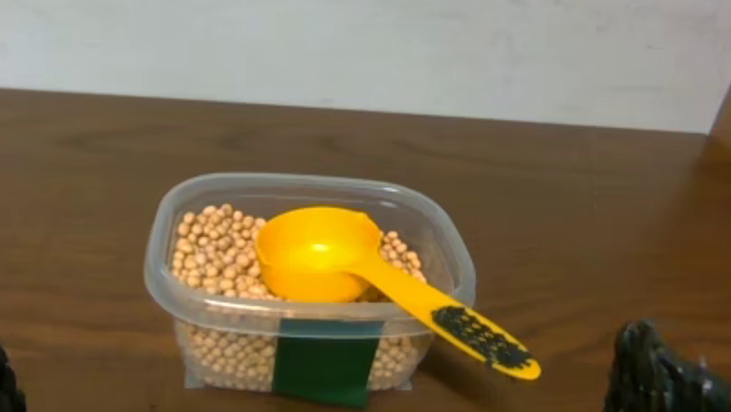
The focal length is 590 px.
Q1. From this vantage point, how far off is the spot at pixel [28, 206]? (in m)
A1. I'd estimate 0.398 m.

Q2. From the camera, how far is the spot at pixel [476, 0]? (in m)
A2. The spot at pixel [476, 0] sits about 0.593 m away.

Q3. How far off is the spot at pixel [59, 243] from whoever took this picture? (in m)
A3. 0.370 m from the camera.

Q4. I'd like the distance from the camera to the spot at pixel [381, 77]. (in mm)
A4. Maybe 616 mm.

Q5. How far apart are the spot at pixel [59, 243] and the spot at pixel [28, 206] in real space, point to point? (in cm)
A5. 5.4 cm or so.

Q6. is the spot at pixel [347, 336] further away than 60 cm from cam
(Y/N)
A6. N.

